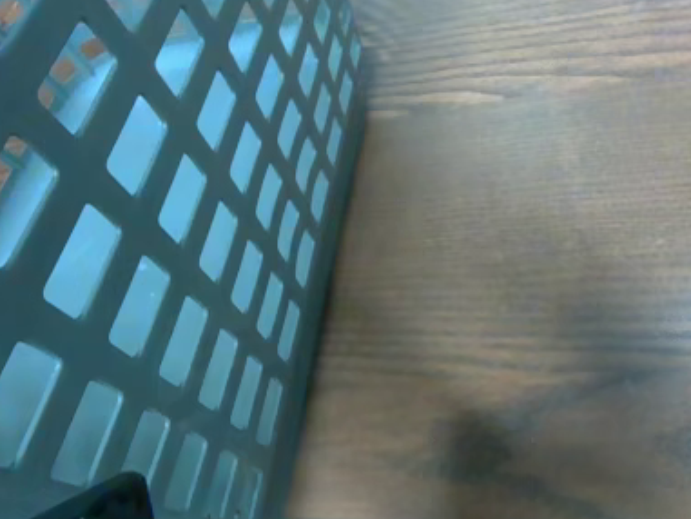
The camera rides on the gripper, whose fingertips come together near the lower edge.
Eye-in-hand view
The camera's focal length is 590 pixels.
In your own frame, how far and which ways do you need to move to touch the basket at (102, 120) in mm?
Answer:
Left: 75 mm; up: 48 mm; forward: 70 mm.
